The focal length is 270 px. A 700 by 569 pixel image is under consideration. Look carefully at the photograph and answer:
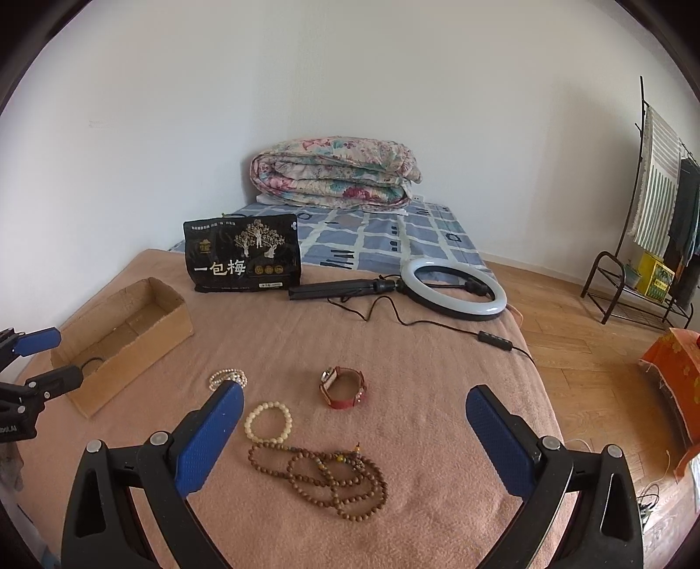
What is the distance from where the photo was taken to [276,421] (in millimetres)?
287

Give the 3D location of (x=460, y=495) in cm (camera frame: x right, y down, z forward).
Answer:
(11.4, 20.4, 21.7)

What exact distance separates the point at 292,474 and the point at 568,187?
198.0cm

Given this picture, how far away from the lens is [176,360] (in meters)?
0.340

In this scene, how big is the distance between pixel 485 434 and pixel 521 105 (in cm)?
180.1

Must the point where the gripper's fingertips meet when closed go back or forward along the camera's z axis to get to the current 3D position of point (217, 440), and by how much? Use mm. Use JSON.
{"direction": "back", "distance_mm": 49}

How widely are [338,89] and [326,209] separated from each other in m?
0.822

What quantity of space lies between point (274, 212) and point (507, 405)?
1.043 m

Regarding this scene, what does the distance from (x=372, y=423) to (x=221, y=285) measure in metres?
0.394

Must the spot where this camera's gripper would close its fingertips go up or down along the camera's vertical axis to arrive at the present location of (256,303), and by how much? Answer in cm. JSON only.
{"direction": "up", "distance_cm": 3.8}

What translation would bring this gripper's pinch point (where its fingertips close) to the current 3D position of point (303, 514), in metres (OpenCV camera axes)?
(-0.049, 0.166, 0.068)

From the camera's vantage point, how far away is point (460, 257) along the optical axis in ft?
2.617

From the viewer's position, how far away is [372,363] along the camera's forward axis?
1.252 feet

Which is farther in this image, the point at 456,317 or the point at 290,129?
the point at 290,129

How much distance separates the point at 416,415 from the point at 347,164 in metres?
1.002

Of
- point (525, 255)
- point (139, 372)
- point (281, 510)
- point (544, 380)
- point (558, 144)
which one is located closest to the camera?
point (281, 510)

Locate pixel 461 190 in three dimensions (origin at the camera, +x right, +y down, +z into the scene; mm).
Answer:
(643, -672, 1403)

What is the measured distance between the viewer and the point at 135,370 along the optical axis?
0.289 m

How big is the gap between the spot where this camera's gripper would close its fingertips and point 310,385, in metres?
0.228

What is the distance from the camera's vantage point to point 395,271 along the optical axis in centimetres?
65.9

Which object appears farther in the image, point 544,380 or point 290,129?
point 290,129

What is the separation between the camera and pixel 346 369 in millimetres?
345

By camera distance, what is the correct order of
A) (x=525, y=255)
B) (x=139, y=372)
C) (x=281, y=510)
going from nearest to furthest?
(x=281, y=510) < (x=139, y=372) < (x=525, y=255)

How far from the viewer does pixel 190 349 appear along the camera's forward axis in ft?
1.192

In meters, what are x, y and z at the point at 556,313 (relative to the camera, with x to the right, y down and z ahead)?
(1.107, 0.050, 1.154)

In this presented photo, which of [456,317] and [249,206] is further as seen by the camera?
[249,206]

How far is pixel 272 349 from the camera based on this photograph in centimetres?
38.9
